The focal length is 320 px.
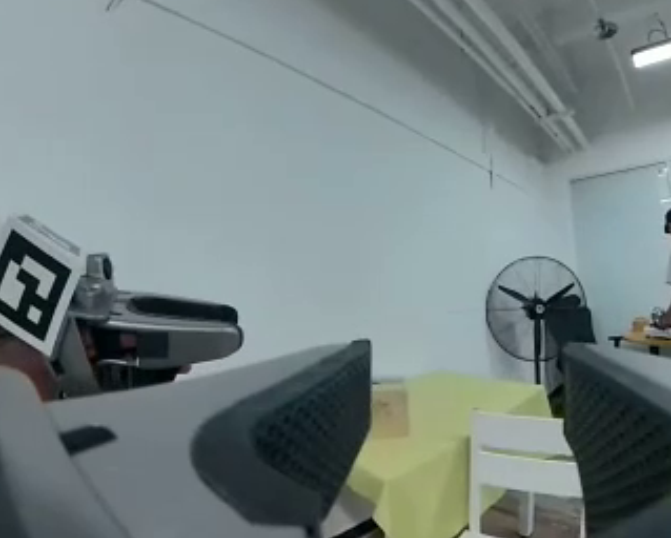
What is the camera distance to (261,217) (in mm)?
1317

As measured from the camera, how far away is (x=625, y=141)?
2274mm

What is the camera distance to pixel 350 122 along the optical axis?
5.153 feet

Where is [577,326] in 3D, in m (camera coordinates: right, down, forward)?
(2.300, 0.702, 2.575)

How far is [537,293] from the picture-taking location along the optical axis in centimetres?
216.3

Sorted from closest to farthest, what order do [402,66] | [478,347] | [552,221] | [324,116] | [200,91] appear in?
1. [200,91]
2. [324,116]
3. [402,66]
4. [478,347]
5. [552,221]

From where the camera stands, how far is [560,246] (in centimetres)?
292.6

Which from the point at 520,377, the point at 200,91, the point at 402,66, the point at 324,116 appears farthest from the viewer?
the point at 520,377

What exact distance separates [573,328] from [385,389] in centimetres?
262.2

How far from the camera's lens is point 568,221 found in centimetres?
289.5

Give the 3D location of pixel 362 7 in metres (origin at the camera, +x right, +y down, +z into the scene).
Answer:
(0.047, -1.622, 1.628)

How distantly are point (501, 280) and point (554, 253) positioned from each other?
55.98 inches

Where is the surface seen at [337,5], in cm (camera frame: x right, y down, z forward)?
(-10.7, -149.7, 151.7)

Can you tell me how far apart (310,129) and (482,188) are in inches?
59.65

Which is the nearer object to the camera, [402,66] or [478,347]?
[402,66]

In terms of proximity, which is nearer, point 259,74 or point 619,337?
point 259,74

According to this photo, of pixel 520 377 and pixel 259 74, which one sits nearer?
pixel 259 74

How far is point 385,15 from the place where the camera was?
1.74m

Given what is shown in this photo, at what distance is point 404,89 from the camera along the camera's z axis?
1813 mm

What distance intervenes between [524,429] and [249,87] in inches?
63.44

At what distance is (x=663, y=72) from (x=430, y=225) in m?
3.39

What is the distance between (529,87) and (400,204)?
1620mm

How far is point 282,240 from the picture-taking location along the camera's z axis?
4.483ft
